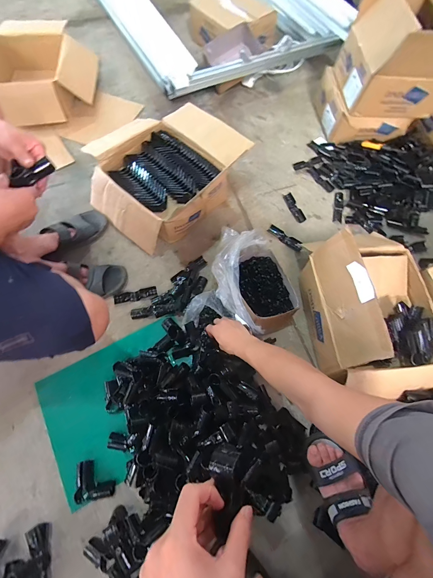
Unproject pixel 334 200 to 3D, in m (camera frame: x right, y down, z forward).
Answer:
(0.420, -0.315, 0.961)

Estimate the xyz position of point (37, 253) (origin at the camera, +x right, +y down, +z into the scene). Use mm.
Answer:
(-499, -98, 750)

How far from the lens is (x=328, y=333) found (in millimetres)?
660

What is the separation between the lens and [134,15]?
1.130 metres

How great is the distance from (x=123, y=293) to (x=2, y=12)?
1.817 metres

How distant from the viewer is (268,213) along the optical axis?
3.043ft

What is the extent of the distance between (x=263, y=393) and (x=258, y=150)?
34.76 inches

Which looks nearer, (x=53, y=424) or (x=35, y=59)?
(x=53, y=424)

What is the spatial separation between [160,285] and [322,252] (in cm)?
47.0

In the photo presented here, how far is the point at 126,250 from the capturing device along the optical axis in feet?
2.866

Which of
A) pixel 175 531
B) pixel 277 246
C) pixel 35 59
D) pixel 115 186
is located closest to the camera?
pixel 175 531

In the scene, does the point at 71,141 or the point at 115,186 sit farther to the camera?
the point at 71,141

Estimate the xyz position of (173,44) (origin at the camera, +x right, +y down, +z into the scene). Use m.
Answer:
(-0.159, -0.895, 0.987)

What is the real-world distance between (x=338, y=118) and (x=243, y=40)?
0.532 m

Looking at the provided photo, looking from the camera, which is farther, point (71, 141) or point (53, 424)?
point (71, 141)

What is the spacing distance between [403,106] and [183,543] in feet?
4.266

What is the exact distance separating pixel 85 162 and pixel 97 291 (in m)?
0.565

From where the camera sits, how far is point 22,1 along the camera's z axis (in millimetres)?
1461

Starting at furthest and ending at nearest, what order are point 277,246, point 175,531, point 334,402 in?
point 277,246 > point 334,402 > point 175,531

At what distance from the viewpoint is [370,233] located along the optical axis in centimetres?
88.0

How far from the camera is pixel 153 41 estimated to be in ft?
3.524

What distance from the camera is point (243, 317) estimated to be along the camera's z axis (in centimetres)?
71.9

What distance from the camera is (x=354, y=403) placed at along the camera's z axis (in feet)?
1.163
